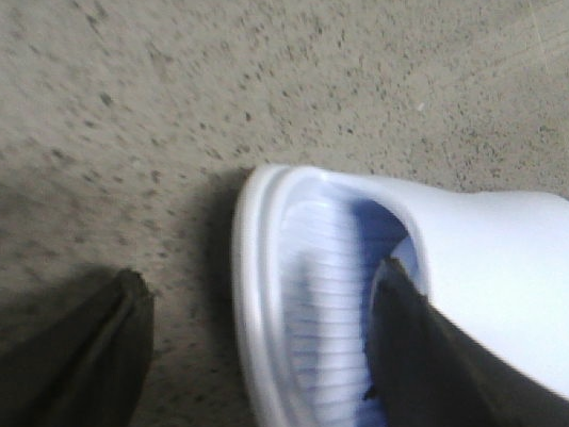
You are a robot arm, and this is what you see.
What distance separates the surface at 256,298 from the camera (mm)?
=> Roughly 120 millimetres.
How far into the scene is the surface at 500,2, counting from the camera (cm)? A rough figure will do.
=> It's roughly 33 centimetres from the lens.
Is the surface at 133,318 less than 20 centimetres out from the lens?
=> Yes.
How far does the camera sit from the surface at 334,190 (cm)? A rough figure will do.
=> It's 15 centimetres away.
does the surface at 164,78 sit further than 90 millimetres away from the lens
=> Yes.
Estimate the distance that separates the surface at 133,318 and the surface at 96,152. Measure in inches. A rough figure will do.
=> Close to 2 inches.
